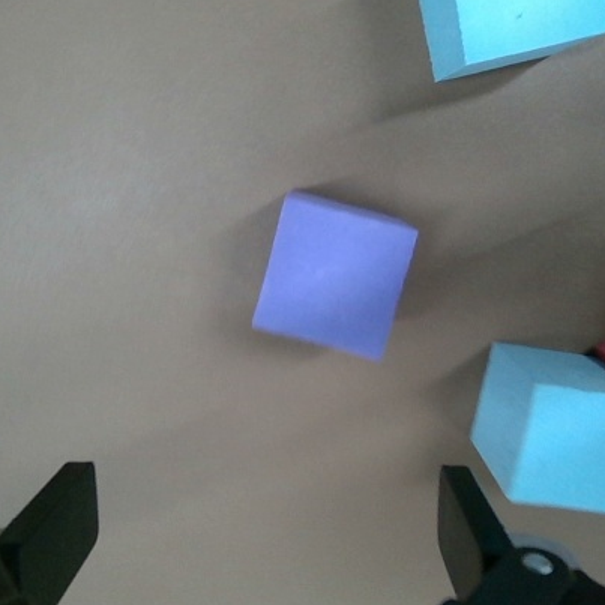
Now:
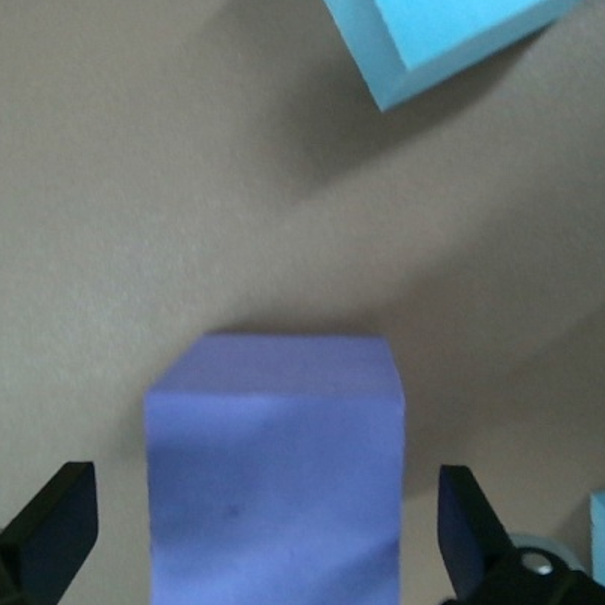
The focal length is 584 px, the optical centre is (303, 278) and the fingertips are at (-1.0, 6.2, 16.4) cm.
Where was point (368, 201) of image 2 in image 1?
[413, 134]
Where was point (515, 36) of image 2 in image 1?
[523, 60]
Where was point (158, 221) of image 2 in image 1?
[284, 112]
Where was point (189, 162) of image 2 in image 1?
[312, 81]
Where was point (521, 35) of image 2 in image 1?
[527, 60]
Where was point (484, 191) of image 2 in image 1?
[480, 146]
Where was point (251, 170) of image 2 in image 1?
[349, 96]
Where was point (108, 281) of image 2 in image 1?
[242, 142]
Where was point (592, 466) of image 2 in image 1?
[498, 325]
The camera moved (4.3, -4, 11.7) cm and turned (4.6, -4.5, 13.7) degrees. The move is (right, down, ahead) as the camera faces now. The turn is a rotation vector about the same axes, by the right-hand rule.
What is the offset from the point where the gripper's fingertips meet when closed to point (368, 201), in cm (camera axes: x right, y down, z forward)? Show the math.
Same point in image 1: (413, 134)
Lens distortion: small
Corrected for the turn = (413, 134) rotated by (-4.6, 4.5, -13.7) degrees = (427, 153)
Parallax in x = 427 - 368 = 59 px
Pixels from centre = 427 - 303 = 124 px
Depth = (focal length * move right - pixels from centre * move ahead) / parallax = (584 * 4.3 - 124 * 11.7) / 59 = (2511.2 - 1450.8) / 59 = 1060.4 / 59 = 18.0 cm
Right of the camera = (x - centre x) * depth / focal length = (368 - 303) * 18.0 / 584 = 2.0 cm
Down from the camera = (y - centre y) * depth / focal length = (201 - 278) * 18.0 / 584 = -2.4 cm
From the fingertips = (right, down, depth) - fingertips = (2.0, -2.4, 18.0) - (-1.0, 6.2, 16.4) = (3.0, -8.6, 1.6) cm
Would the fingertips close on that exact spot? no
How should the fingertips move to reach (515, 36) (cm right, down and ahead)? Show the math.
Same point in image 1: (523, 60)
Lens distortion: small, but there's too little parallax to triangulate reliably
Estimated depth ≈ 15.9 cm
Right of the camera = (x - centre x) * depth / focal length = (515 - 303) * 15.9 / 584 = 5.8 cm
Down from the camera = (y - centre y) * depth / focal length = (36 - 278) * 15.9 / 584 = -6.6 cm
From the fingertips = (right, down, depth) - fingertips = (5.8, -6.6, 15.9) - (-1.0, 6.2, 16.4) = (6.8, -12.8, -0.5) cm
Would the fingertips close on that exact spot? no
